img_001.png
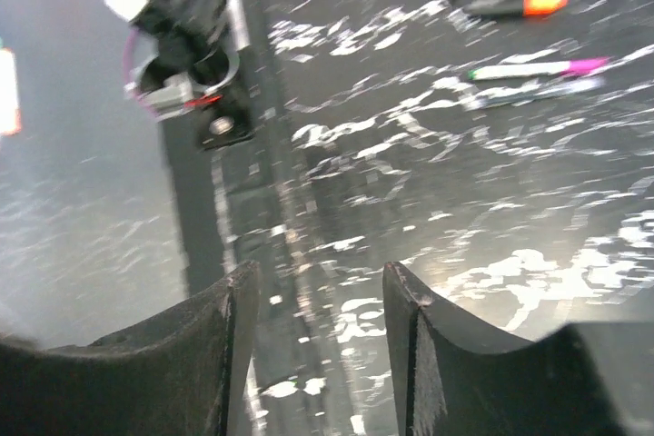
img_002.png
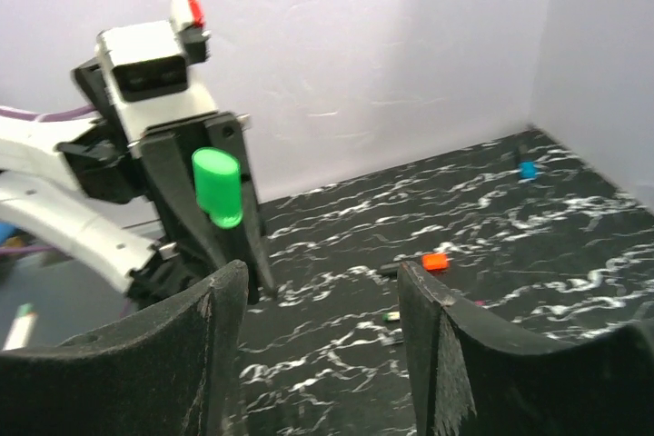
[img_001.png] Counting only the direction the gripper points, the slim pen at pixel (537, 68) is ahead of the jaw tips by 33.3 centimeters.
